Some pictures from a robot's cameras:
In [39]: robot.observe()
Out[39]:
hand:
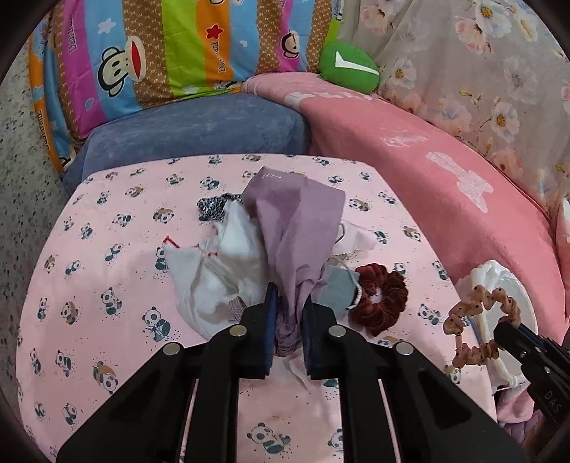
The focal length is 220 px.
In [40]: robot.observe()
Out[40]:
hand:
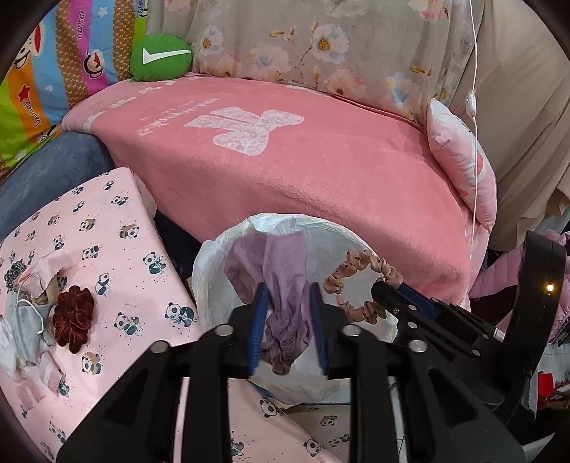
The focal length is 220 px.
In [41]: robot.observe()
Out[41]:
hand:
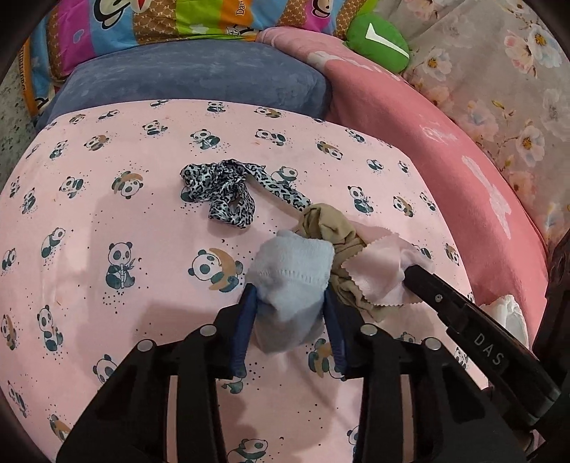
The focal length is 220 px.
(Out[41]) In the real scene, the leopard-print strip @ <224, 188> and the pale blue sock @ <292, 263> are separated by 9.0 cm, point to point.
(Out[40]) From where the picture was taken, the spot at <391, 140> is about 54.3 cm away.
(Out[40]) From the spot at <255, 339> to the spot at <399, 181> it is 43.0 cm.
